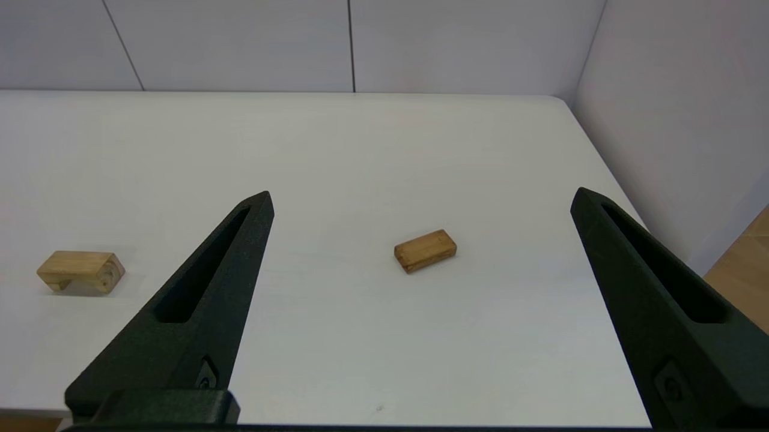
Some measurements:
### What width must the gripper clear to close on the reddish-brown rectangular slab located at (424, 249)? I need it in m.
0.032 m

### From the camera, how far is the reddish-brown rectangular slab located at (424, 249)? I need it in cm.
40.2 cm

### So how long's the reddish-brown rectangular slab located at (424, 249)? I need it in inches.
2.4 in

